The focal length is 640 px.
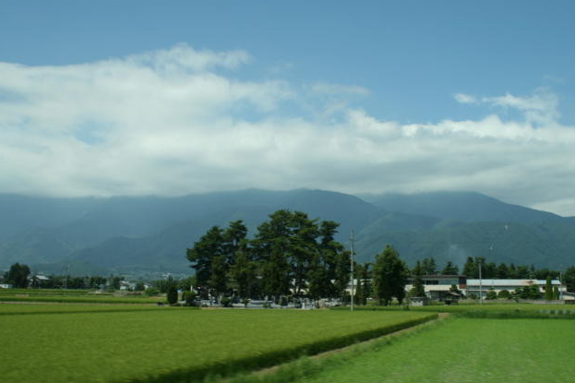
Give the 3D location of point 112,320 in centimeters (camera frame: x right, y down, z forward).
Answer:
(-1027, 760, 3742)

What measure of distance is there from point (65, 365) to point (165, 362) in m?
2.42

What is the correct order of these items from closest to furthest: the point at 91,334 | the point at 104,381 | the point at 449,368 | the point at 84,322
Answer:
1. the point at 104,381
2. the point at 449,368
3. the point at 91,334
4. the point at 84,322

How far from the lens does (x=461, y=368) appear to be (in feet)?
64.8

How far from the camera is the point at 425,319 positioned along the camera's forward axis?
55138 millimetres

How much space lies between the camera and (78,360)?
1595cm

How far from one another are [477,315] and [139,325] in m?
45.2

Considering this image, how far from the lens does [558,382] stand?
16.4m

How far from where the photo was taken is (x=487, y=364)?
2112 cm

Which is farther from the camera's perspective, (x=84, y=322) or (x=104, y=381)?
(x=84, y=322)

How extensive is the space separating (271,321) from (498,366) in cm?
2217

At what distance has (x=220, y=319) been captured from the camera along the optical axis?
42.4 meters

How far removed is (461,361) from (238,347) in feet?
25.7

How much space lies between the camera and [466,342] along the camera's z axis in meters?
30.9

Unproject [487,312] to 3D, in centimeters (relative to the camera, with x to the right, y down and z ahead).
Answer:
(2190, 1326, 6866)

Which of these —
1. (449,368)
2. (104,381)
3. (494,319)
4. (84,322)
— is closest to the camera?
(104,381)

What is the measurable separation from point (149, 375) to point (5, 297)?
232ft

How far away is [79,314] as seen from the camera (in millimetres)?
45905

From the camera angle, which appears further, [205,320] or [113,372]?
[205,320]

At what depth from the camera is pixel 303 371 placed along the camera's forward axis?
18409 millimetres

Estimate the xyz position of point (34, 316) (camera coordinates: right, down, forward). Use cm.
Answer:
(-1575, 780, 3991)

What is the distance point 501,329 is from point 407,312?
23.2 metres

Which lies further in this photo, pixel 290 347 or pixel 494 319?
pixel 494 319
